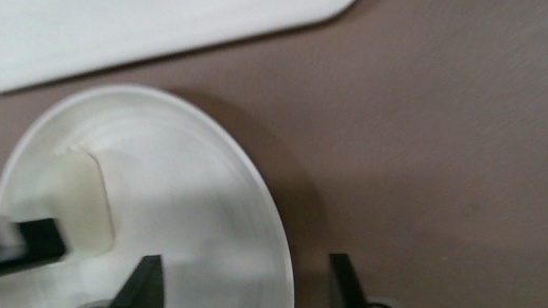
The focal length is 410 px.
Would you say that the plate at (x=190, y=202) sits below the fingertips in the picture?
No.

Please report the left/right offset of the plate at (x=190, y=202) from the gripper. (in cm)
Left 3.4cm.

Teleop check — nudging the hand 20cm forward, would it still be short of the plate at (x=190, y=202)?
No.

